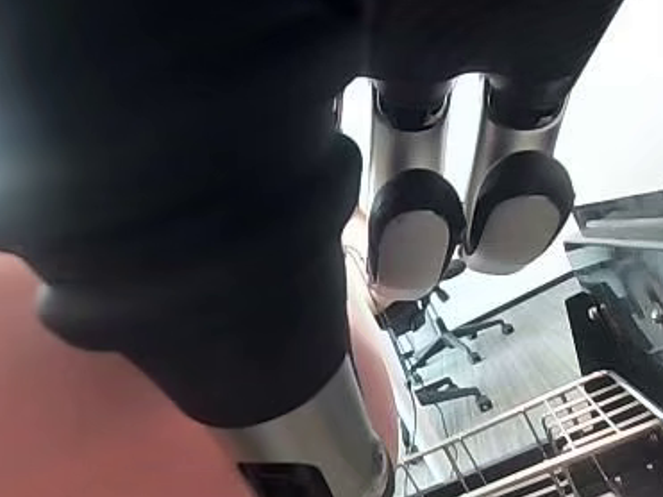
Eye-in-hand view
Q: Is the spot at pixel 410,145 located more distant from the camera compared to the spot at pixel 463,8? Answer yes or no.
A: yes
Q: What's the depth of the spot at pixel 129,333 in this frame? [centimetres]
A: 6.3 centimetres
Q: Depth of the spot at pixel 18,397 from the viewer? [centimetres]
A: 8.3 centimetres
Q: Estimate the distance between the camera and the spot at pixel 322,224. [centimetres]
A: 6.3 centimetres
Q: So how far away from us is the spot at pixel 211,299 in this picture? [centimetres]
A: 6.1 centimetres
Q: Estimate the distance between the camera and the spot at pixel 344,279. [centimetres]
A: 7.3 centimetres
